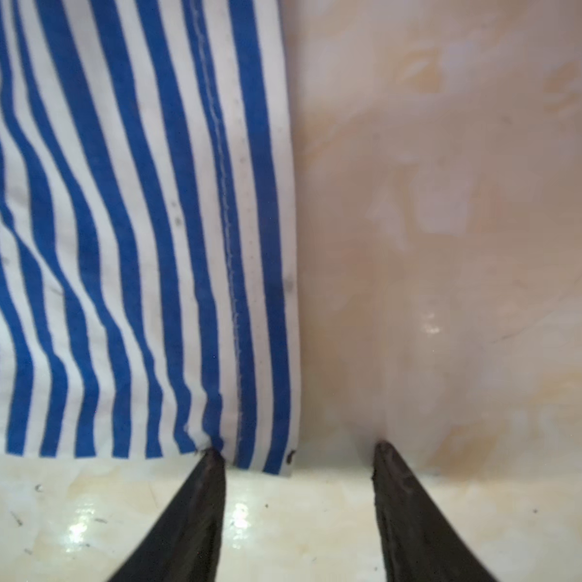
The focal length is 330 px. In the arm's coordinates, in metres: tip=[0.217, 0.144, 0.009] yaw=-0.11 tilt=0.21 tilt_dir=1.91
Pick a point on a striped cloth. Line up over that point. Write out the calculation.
Striped cloth: at (72, 298)
Where the gripper would land: (294, 459)
Offset right in the picture ≈ -0.057 m
Offset up in the picture ≈ 0.046 m
Picture right, in the arm's axes = (cos(yaw), sin(yaw)) = (cos(-0.11), sin(-0.11)) = (0.994, -0.110)
Picture up, in the arm's axes = (-sin(yaw), cos(yaw)) = (0.110, 0.994)
Move = offset right × picture right + offset up × picture up = -0.057 × (0.994, -0.110) + 0.046 × (0.110, 0.994) = (-0.052, 0.052) m
Goal = tip + move = (0.217, 0.144) + (-0.052, 0.052) = (0.165, 0.196) m
Distance to move = √((-0.052)² + 0.052²) = 0.074 m
Lined up before the move (within 0.02 m)? 0.074 ≥ 0.02, so no
